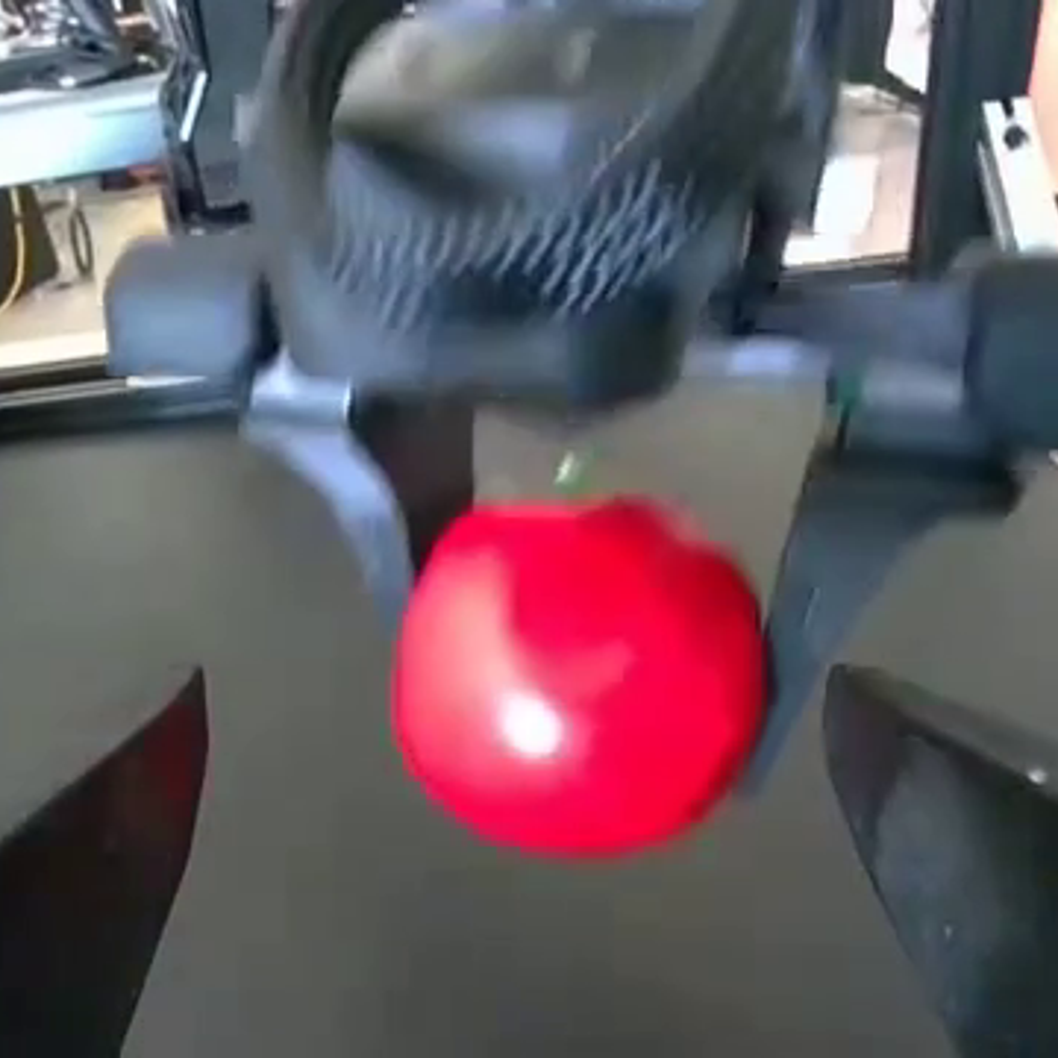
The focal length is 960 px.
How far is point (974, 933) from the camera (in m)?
0.08
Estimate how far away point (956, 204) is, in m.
0.43
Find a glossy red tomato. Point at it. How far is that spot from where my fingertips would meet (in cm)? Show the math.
Where the fingertips would meet: at (522, 704), depth ≈ 11.0 cm
Glossy red tomato: at (580, 665), depth ≈ 14.9 cm
Ahead = object depth − fingertip depth = 14.9 − 11.0 = 3.9 cm
Right of the fingertips ≈ 1.3 cm
Down from the fingertips ≈ 0.1 cm
Total distance = √(ahead² + right² + down²) = √(3.9² + 1.3² + 0.1²) = 4.1 cm
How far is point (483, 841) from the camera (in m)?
0.25
